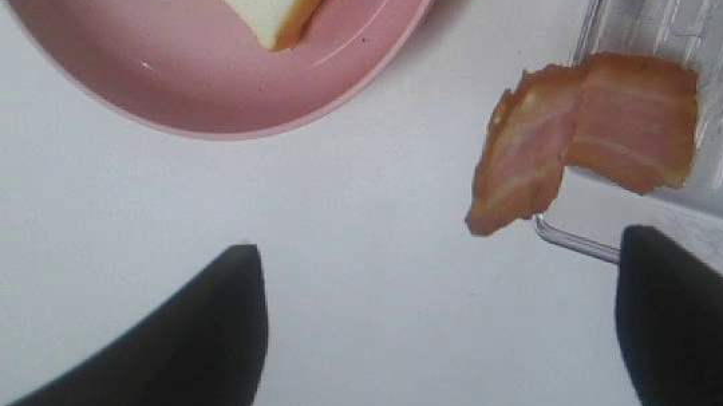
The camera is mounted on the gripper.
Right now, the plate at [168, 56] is 20.2 cm from the gripper tips.
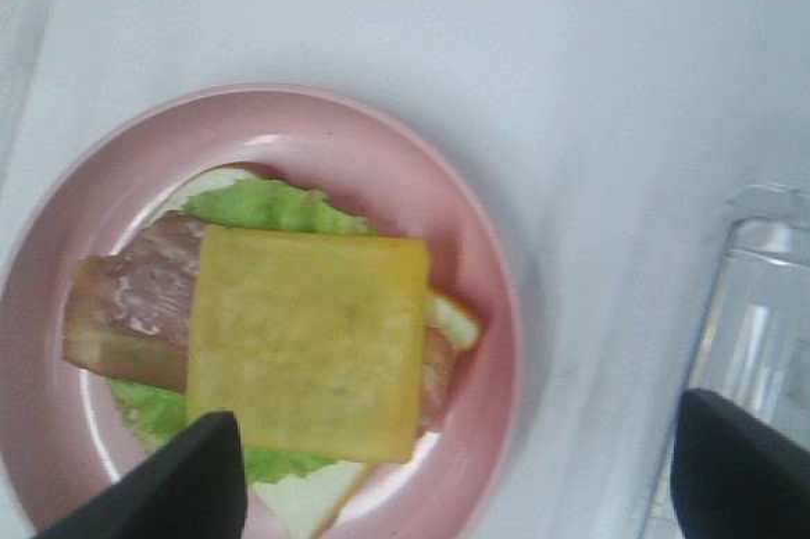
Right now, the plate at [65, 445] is 22.4 cm from the gripper tips.
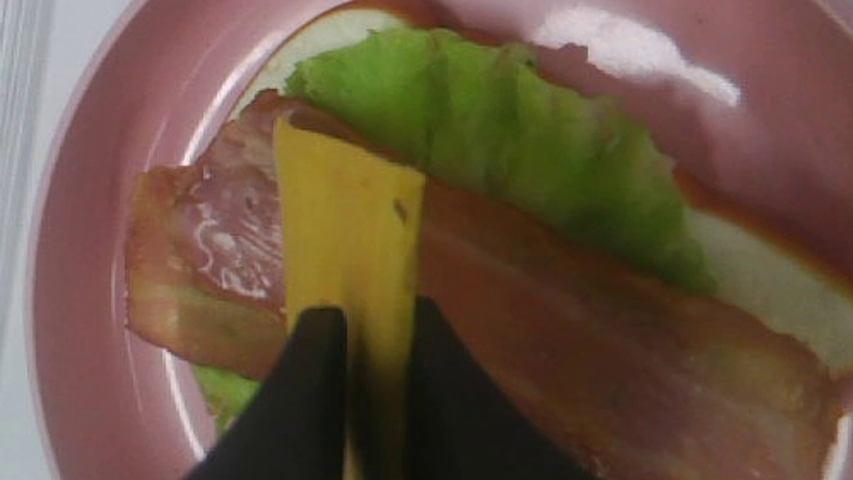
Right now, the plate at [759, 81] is 9.9 cm from the gripper tips.
